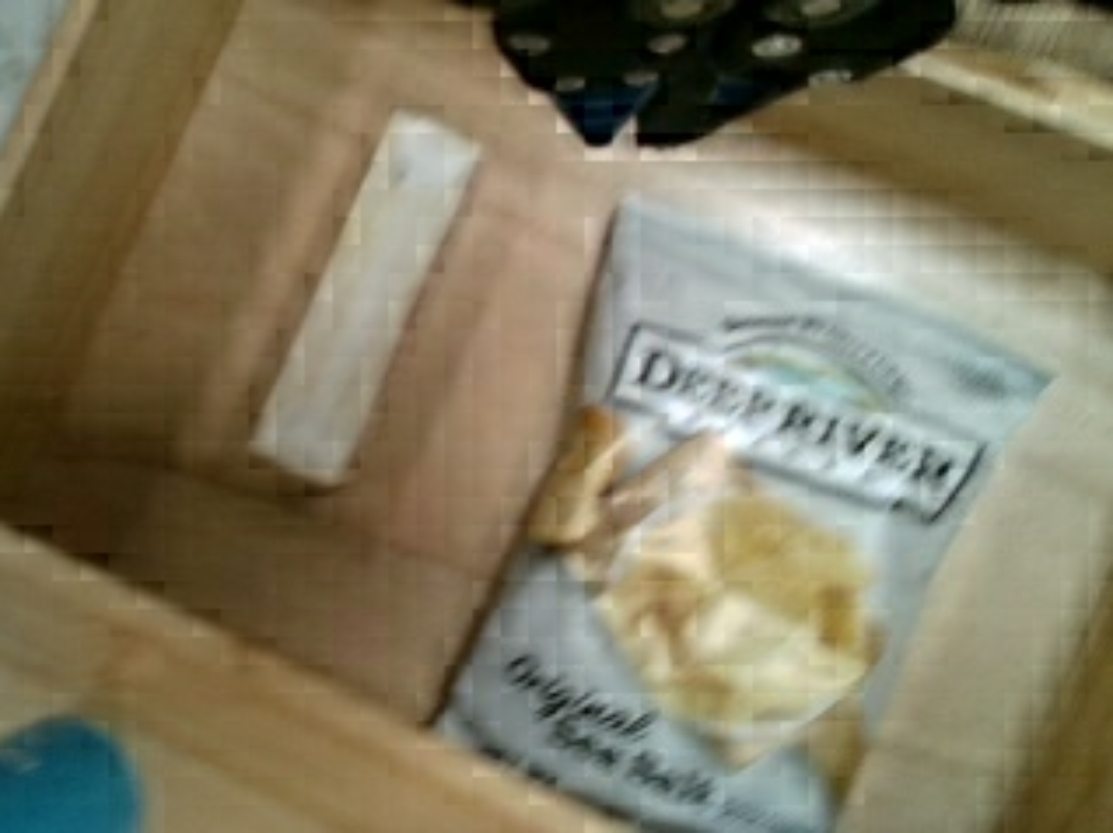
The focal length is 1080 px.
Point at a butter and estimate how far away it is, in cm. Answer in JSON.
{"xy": [365, 295], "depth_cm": 33.2}
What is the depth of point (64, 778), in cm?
23.5
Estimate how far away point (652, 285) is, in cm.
33.2
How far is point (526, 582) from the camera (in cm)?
32.4
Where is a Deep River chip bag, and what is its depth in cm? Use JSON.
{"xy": [761, 519], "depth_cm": 30.9}
